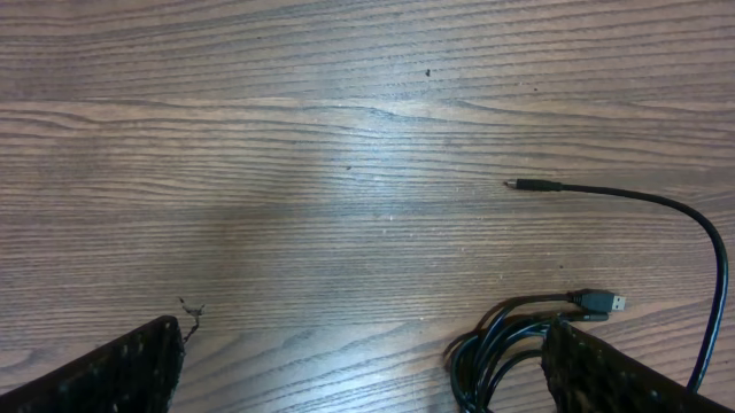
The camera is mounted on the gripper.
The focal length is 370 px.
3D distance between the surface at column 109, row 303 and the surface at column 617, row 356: 28.8 cm
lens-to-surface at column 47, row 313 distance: 24.5 cm
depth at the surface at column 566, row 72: 27.8 cm
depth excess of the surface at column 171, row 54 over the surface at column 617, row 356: 16.9 cm
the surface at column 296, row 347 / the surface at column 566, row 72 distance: 28.5 cm
